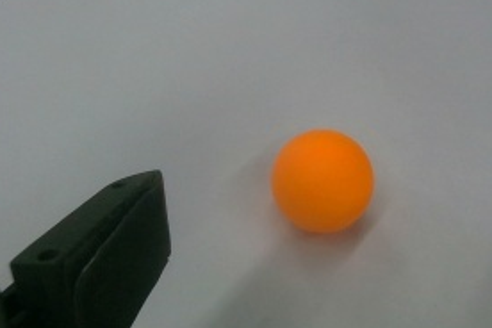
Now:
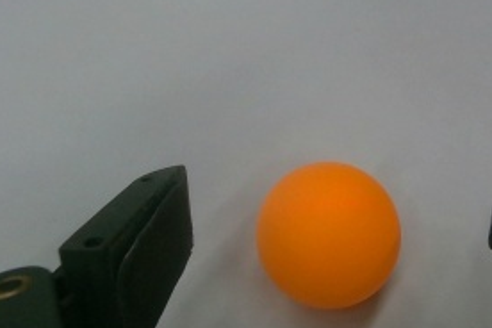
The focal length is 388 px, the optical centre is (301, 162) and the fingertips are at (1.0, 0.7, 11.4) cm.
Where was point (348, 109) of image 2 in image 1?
[341, 100]
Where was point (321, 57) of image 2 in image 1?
[320, 60]
